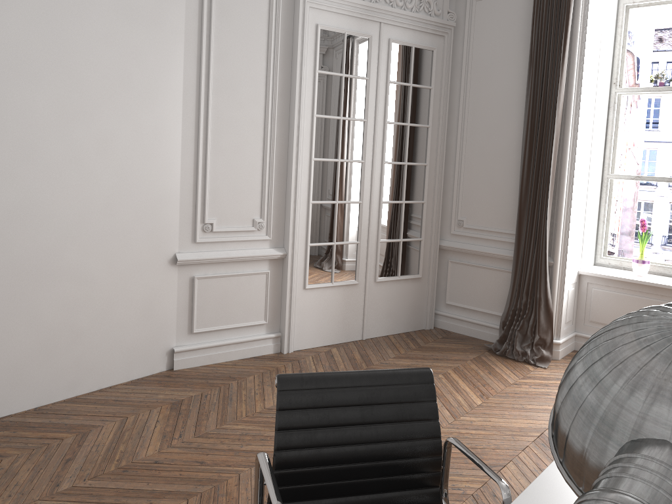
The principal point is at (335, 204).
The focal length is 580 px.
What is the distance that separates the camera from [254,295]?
14.3 ft

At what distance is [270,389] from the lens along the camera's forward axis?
12.4 ft

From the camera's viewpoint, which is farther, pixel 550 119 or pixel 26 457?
pixel 550 119

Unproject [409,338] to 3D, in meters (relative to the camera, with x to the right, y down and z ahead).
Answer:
(0.64, 1.15, 5.02)

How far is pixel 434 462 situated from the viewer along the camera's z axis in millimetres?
1684

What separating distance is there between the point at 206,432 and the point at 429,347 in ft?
7.25

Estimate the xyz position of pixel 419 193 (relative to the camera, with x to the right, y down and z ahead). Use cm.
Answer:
(73, -10, 511)

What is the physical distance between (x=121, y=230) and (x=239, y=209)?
870 millimetres

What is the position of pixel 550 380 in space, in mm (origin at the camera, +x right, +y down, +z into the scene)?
(1549, 1273, 4193)

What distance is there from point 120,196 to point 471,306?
10.3ft

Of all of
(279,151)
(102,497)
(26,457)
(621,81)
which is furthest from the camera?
(621,81)

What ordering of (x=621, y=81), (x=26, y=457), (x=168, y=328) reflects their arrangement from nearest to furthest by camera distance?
(x=26, y=457), (x=168, y=328), (x=621, y=81)

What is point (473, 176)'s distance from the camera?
5129 mm

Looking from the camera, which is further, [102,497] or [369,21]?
[369,21]

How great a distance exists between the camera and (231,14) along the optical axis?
404cm

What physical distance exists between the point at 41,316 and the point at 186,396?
981 millimetres

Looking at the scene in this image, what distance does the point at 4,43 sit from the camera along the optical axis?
10.0ft

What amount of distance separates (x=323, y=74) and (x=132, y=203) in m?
1.73

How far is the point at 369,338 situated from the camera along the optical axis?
16.2 feet

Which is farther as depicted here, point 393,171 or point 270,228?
point 393,171

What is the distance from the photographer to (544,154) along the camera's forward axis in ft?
15.2

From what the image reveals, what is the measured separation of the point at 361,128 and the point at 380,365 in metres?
1.86

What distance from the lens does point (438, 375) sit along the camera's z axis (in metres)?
4.20
